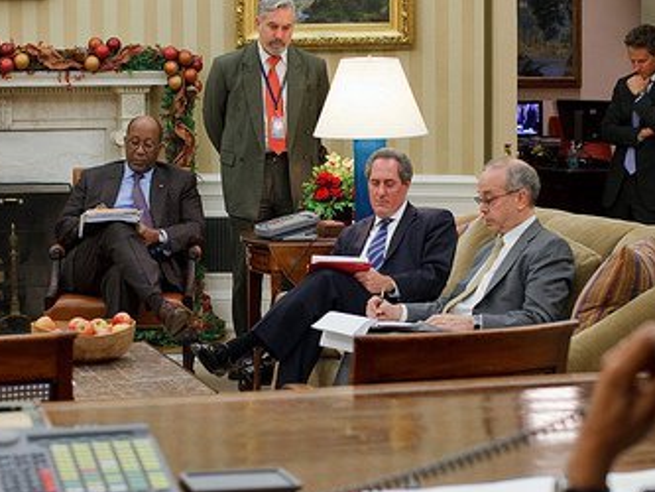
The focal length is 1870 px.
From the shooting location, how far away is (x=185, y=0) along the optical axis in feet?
35.8

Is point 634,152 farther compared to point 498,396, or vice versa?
point 634,152

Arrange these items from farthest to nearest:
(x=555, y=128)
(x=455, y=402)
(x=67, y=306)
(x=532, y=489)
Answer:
(x=555, y=128) > (x=67, y=306) > (x=455, y=402) > (x=532, y=489)

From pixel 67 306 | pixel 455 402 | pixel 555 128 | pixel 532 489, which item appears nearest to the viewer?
pixel 532 489

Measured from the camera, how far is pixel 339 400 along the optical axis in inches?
135

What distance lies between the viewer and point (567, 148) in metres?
13.4

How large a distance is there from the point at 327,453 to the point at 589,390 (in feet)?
2.64

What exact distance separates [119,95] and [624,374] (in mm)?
8779

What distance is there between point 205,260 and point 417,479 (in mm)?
8268

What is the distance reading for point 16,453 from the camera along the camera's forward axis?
102 inches

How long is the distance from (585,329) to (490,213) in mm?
732

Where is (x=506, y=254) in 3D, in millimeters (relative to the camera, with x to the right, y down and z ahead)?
(640, 32, 6678)

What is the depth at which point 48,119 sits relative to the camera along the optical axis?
10707mm

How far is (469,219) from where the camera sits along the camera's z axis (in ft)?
25.5

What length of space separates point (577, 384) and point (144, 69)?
7.28 meters

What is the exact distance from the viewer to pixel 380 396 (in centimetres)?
348

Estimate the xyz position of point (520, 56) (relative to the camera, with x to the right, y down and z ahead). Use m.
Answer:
(1.54, -1.51, 14.87)

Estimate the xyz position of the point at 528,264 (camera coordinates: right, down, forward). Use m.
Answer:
(0.70, 0.07, 6.54)

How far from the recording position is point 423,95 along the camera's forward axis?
36.0 feet

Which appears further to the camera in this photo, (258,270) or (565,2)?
(565,2)

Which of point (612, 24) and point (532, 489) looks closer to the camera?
point (532, 489)

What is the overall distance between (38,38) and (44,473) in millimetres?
8504

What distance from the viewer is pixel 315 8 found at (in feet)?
35.8
